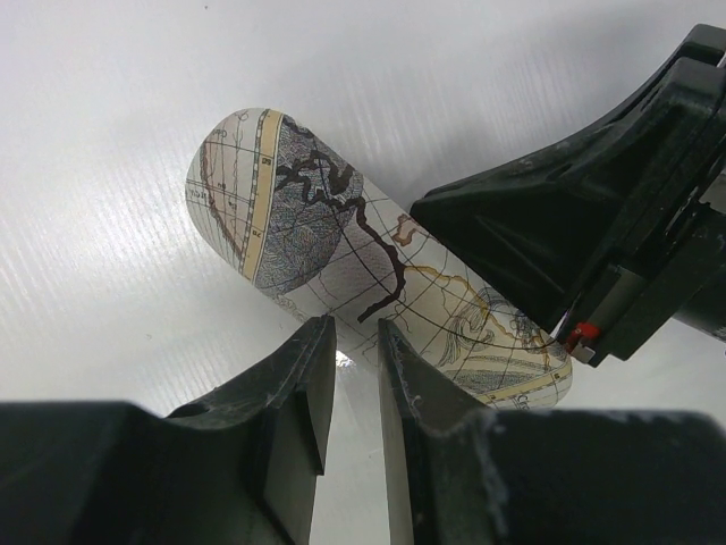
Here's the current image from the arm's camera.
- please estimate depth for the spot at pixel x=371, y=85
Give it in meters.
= 0.200
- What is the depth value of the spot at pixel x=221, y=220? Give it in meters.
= 0.136
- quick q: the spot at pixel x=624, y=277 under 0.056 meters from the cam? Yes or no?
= no
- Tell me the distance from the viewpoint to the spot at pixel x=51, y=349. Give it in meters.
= 0.196
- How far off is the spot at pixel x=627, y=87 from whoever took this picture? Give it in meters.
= 0.212
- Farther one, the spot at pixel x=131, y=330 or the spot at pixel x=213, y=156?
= spot at pixel x=131, y=330
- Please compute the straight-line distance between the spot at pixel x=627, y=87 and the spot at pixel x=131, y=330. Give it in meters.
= 0.262
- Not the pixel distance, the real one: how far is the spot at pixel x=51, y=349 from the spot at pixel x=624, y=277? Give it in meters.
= 0.231
